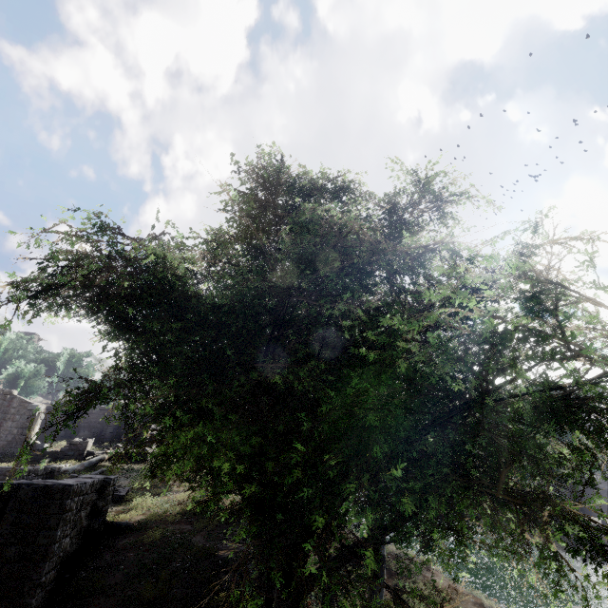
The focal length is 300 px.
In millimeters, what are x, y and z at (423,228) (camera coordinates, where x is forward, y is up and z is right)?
(5699, 1416, 2235)

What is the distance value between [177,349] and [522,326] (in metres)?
3.39

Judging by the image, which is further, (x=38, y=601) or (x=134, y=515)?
(x=134, y=515)

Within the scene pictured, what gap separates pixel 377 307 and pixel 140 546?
13842mm

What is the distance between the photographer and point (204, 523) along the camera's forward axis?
13055mm

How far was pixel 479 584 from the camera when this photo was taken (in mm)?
26438

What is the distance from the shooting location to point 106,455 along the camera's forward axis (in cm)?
2436

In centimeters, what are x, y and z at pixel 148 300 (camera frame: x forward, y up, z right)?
(376, 4, -192)

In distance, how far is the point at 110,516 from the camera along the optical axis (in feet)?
44.9

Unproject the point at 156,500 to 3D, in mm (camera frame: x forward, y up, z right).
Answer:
(16297, -10517, -7919)

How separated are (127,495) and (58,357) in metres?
60.3

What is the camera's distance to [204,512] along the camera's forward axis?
14.1m

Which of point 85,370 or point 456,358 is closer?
point 456,358

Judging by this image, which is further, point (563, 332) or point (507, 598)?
point (507, 598)

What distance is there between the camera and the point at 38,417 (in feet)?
74.4

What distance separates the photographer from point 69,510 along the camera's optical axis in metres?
8.55

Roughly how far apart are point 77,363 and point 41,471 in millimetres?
54805

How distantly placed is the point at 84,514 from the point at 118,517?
4413 mm

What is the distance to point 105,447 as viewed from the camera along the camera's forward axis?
2933 cm

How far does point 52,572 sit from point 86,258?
33.1ft

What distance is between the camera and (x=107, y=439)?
32594 mm

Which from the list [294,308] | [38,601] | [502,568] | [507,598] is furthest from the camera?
[502,568]

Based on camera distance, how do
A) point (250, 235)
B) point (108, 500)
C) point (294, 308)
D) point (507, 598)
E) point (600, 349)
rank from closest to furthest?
point (600, 349), point (294, 308), point (250, 235), point (108, 500), point (507, 598)
